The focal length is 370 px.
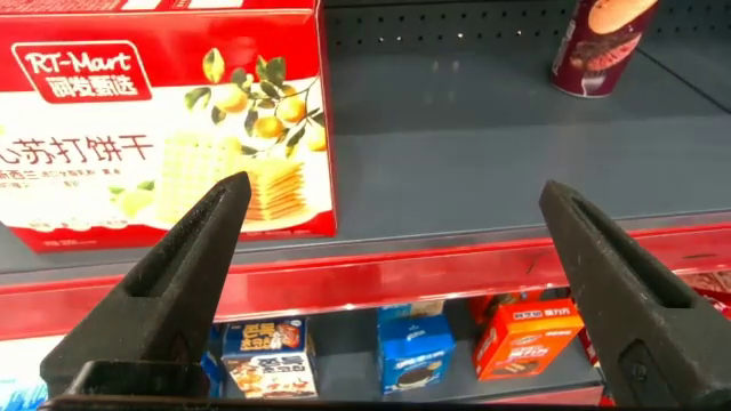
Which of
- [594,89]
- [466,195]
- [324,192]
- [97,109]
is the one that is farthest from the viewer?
[594,89]

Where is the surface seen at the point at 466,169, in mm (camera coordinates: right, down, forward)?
(84, -33, 308)

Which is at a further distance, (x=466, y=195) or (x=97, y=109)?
(x=466, y=195)

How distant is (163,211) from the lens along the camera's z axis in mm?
216

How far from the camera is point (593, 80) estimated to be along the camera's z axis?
375 mm

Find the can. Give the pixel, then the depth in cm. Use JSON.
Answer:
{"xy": [600, 46], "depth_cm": 35.2}

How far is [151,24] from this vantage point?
0.475 feet

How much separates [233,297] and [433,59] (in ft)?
1.132

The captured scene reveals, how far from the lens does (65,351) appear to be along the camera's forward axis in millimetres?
65

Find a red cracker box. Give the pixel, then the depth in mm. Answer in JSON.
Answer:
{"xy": [160, 114], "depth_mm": 173}

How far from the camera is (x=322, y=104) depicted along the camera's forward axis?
181mm

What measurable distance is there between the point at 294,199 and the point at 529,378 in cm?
53.9

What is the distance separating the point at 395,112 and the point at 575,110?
0.183m

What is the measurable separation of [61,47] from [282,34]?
88 mm

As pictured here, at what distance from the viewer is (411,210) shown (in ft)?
0.906

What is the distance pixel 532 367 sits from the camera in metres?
0.546

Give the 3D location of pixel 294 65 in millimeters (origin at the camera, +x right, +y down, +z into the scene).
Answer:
(-31, -63, 163)

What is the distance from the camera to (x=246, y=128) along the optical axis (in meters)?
0.183

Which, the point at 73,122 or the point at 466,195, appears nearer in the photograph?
the point at 73,122
